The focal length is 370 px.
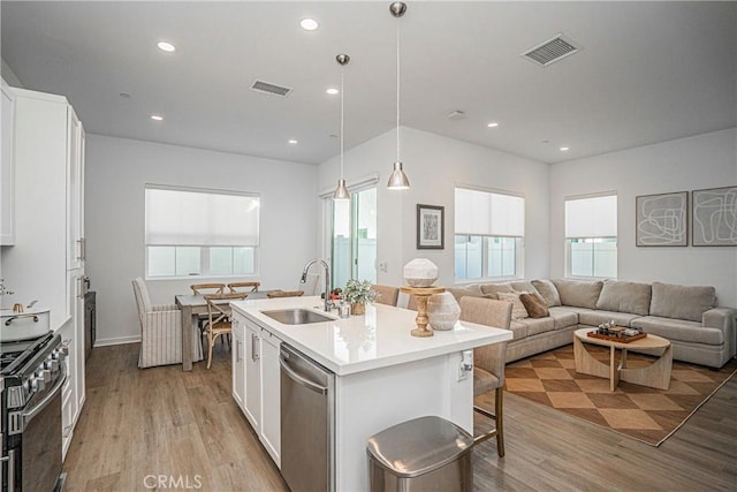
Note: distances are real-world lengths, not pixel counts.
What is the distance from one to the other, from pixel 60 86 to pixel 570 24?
4.39 metres

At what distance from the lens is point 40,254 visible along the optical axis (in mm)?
2359

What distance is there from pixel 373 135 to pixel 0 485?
4.56 meters

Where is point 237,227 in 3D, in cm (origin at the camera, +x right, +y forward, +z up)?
(-216, 613, 30)

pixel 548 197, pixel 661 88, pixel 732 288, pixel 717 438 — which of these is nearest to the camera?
pixel 717 438

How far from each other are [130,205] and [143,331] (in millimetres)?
2100

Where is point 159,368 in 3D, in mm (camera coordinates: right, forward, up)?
(-2358, 4188, -1377)

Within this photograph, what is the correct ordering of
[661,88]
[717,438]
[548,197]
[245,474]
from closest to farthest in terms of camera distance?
[245,474], [717,438], [661,88], [548,197]

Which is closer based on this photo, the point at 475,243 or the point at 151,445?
the point at 151,445

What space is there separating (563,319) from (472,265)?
4.64 feet

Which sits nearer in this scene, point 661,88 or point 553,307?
point 661,88

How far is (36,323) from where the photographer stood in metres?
1.88

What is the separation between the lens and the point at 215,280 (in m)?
5.93

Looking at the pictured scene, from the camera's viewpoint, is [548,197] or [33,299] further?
[548,197]

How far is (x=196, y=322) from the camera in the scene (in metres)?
4.35

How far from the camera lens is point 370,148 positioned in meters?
5.20

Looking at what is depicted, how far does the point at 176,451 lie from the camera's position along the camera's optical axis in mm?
2471

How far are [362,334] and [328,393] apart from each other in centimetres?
51

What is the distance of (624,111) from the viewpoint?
410cm

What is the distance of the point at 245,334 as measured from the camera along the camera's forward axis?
2738mm

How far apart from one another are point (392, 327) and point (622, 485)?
1581mm

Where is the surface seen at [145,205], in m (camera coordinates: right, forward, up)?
(-3.24, 5.40, 0.59)

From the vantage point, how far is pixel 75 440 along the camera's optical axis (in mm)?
2568
